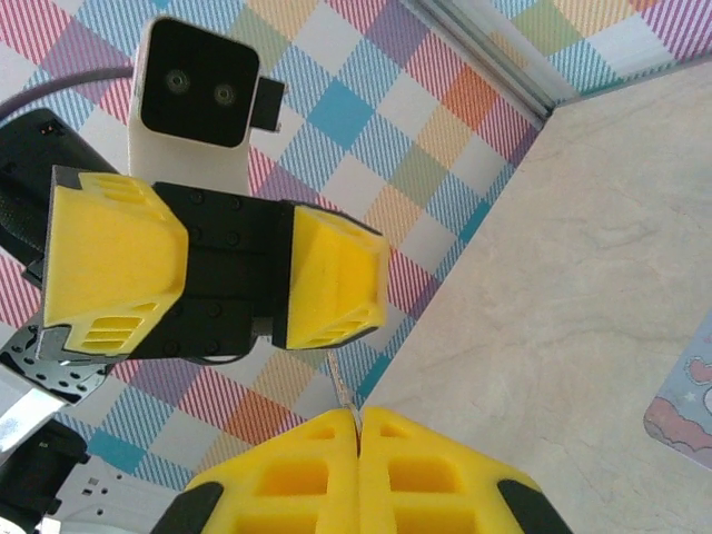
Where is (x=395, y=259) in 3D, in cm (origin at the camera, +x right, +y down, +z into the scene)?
(8.1, -1.6, 80.0)

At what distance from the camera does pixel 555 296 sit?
50.4 cm

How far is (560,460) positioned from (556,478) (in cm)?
1.6

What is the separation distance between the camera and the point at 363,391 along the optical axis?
81.6cm

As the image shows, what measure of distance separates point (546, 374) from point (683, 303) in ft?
0.459

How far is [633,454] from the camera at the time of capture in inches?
13.30

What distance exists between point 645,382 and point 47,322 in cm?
41.9

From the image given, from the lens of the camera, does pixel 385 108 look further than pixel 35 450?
Yes

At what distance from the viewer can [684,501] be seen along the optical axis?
295mm

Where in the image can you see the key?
(340,386)

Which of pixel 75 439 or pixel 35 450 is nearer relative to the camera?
pixel 35 450

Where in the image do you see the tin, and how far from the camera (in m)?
[691,401], 0.256 m

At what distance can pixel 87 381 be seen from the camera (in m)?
0.272

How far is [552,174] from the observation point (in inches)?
25.72

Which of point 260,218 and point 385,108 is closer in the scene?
point 260,218

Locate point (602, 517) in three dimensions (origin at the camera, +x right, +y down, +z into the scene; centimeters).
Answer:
(19.2, 19.1, 33.1)

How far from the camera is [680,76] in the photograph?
54.0 cm

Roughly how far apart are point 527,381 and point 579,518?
0.483 feet

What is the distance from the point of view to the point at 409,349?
71.0 centimetres
